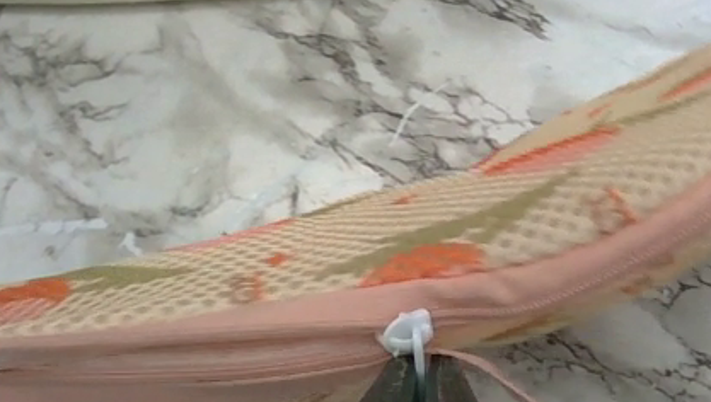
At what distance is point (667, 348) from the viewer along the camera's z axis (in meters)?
0.26

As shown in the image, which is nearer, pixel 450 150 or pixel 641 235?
pixel 641 235

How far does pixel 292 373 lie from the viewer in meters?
0.14

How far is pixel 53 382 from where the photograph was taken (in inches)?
5.78

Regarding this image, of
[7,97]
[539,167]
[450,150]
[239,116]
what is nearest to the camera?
[539,167]

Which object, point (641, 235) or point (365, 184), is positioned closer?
point (641, 235)

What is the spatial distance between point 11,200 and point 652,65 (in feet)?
1.00

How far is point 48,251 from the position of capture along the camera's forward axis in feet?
1.17

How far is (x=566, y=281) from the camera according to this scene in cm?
13.4

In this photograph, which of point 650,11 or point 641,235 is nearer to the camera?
point 641,235

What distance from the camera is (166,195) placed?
0.35 m

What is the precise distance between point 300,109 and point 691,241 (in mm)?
243

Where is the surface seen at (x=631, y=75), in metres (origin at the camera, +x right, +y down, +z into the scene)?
(0.122, -0.056, 0.320)

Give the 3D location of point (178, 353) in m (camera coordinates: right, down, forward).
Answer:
(-0.033, 0.029, 0.142)

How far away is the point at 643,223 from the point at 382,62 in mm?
238

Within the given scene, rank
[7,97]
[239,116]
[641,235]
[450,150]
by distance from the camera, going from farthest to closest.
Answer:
[7,97]
[239,116]
[450,150]
[641,235]

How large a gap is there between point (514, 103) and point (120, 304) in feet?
0.73

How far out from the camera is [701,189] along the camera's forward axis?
5.29 inches

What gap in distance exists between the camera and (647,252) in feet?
0.44

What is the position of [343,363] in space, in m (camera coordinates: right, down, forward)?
(-0.002, 0.031, 0.139)

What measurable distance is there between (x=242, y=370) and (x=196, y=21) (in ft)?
0.97

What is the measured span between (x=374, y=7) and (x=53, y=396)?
0.27 meters

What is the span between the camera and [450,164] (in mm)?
321
